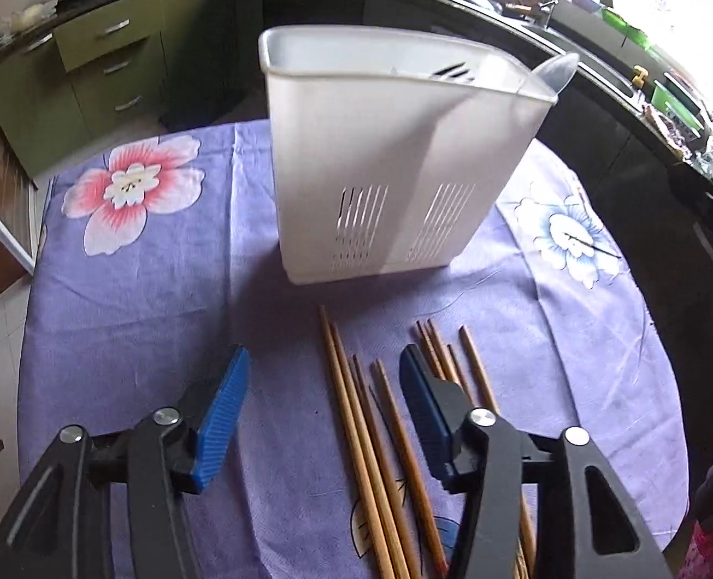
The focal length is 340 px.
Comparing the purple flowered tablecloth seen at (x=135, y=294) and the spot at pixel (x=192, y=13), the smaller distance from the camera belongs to the purple flowered tablecloth seen at (x=135, y=294).
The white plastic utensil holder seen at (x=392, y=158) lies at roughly 144 mm from the camera.
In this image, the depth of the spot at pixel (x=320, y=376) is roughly 206 mm.
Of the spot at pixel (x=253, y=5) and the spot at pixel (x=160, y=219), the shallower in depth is the spot at pixel (x=160, y=219).
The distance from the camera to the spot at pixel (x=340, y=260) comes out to 216 mm.
